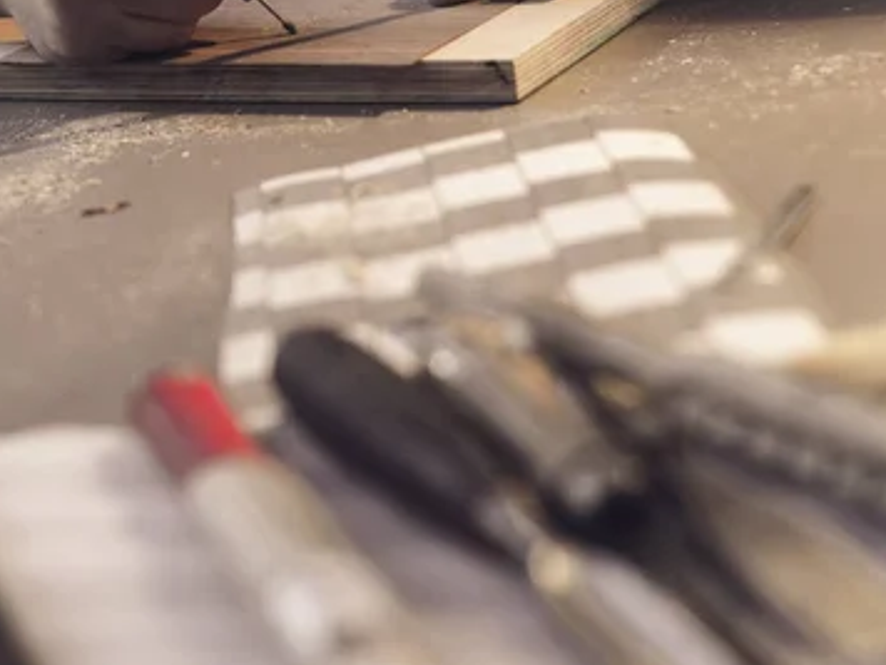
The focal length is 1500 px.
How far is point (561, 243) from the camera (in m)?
0.54
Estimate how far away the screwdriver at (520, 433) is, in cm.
35.6
